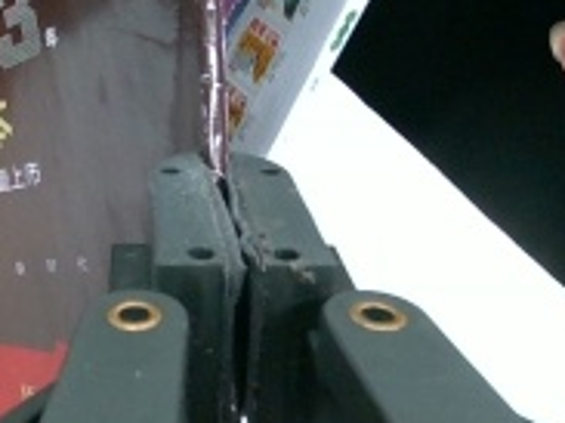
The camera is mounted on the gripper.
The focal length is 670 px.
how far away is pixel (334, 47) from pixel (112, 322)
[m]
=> 0.274 meters.
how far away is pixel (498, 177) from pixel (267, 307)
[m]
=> 1.188 meters.
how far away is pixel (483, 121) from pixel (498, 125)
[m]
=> 0.027 meters.
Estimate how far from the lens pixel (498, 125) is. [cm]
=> 120.1 centimeters.
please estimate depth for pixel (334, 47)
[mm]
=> 324 millimeters.
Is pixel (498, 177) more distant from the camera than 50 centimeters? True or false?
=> True.
